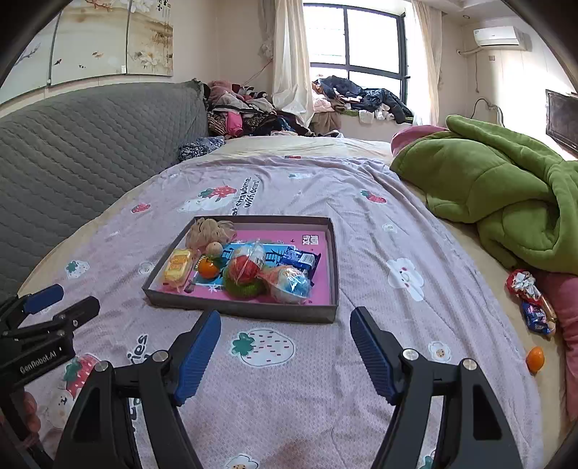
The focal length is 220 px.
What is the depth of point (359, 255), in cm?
38.8
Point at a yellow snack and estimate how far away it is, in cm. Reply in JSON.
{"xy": [179, 266], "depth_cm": 34.2}
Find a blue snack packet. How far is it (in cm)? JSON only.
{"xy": [306, 261], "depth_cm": 34.1}
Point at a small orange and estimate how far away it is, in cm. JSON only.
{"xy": [207, 269], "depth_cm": 34.1}
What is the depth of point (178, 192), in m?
0.65
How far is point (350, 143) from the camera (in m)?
1.25
